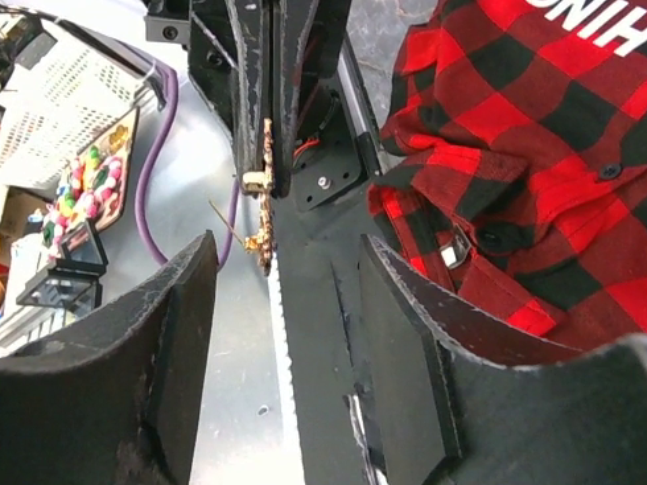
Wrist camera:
Decreasing the gripper's distance from the black button at (609,171) requires a lateral move to the right.
With respect to the garment at (553,122), the fingertips show up on the left side of the frame.
